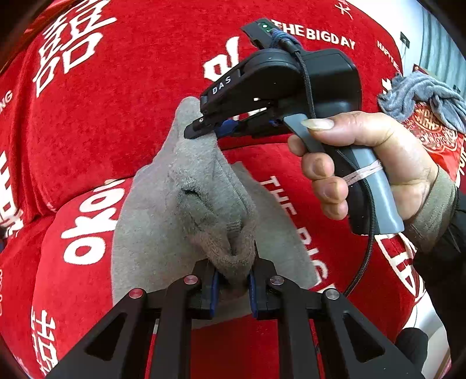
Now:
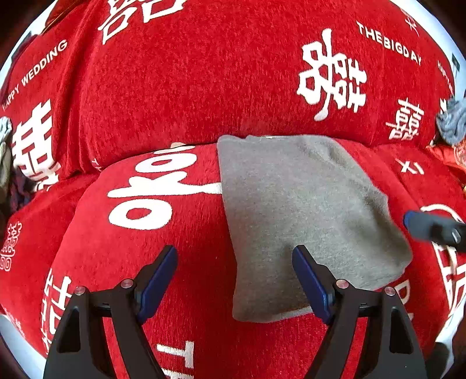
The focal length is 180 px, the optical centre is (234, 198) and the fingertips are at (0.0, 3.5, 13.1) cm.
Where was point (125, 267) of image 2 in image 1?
[79, 298]
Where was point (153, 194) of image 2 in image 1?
[92, 232]
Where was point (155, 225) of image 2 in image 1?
[94, 259]
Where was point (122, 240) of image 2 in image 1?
[74, 275]
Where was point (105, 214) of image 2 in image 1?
[61, 254]
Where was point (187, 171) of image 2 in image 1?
[116, 207]
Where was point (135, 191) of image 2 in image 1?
[80, 231]
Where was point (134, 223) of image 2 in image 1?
[81, 259]
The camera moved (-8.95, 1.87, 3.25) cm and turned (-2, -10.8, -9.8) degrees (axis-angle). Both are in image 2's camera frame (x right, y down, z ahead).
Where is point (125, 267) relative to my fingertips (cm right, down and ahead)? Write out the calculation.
Match in image 1: (79, 298)
Lens distortion: too large to triangulate
Estimated depth ~ 18.1 cm
Right of the camera ~ -13.5 cm
Down from the camera ~ 8.5 cm
Offset = (right, down, depth) - fingertips = (-13.5, 8.5, 18.1) - (0.0, 3.5, 13.1) = (-13.5, 5.0, 5.0) cm
Would the fingertips close on that exact spot? no
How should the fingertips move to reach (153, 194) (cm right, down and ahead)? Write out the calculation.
Match in image 1: (92, 232)
Lens distortion: too large to triangulate
Estimated depth ~ 27.1 cm
Right of the camera ~ -13.2 cm
Down from the camera ~ -0.7 cm
Offset = (right, down, depth) - fingertips = (-13.2, -0.7, 27.1) - (0.0, 3.5, 13.1) = (-13.2, -4.2, 14.0) cm
Would the fingertips close on that exact spot? no
